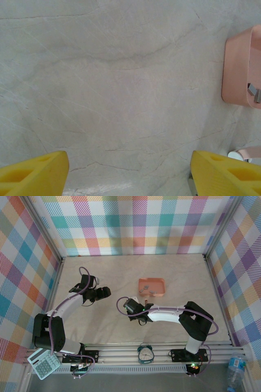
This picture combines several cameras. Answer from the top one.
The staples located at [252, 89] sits 0.322 m from the gripper's fingertips.
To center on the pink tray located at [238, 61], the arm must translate right.
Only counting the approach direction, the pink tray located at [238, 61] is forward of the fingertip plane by 0.180 m.
